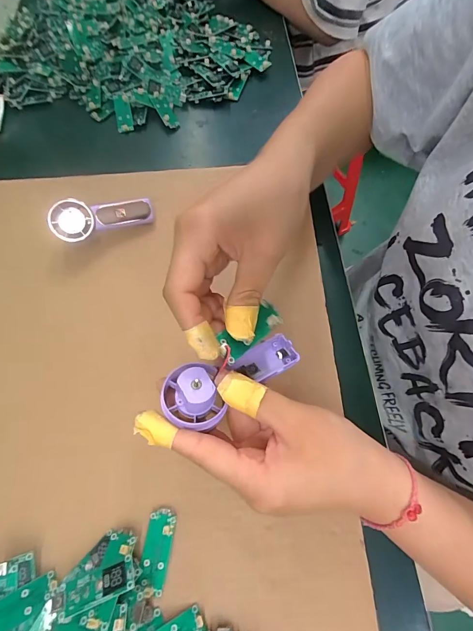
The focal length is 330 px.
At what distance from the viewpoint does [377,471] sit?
175 mm

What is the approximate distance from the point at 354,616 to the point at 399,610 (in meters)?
0.03

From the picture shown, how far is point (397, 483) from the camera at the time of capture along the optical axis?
179 millimetres

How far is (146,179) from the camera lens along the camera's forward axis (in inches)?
14.29

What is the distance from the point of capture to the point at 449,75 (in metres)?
0.24

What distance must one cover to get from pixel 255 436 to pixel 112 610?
138 millimetres

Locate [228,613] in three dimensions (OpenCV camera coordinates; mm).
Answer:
(-6, 199, 218)

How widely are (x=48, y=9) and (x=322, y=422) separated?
0.61 meters

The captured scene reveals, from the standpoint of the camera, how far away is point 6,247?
13.49 inches

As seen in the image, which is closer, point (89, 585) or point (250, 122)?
point (89, 585)

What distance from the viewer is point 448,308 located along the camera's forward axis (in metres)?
0.23

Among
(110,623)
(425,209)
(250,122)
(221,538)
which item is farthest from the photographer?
(250,122)

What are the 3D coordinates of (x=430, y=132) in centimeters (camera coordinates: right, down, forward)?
(15.4, -14.6, 26.1)

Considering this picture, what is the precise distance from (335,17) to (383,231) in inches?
32.56

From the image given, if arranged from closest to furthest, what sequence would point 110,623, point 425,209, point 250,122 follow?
point 110,623, point 425,209, point 250,122

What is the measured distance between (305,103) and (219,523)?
327 millimetres

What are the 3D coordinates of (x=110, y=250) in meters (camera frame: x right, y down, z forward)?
(-0.127, -0.066, 0.331)

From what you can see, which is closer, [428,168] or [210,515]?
[210,515]

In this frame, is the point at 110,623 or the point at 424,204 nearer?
the point at 110,623

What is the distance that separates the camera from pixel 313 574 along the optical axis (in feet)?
0.73

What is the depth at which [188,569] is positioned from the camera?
8.89 inches

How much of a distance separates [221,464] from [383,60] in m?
0.33

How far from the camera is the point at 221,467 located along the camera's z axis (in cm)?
17.1
